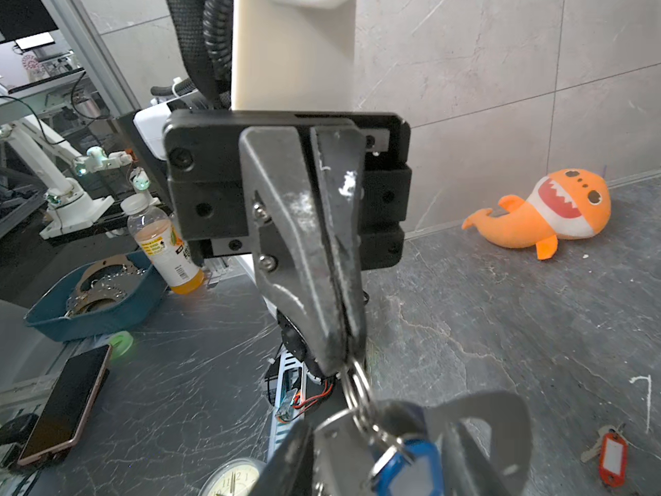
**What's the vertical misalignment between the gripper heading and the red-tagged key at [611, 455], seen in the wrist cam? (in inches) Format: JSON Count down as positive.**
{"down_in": 10.2}

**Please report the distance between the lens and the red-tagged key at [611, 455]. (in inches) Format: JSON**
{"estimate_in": 13.9}

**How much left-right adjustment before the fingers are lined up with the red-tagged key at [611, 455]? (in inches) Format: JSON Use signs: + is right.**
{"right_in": 9.6}

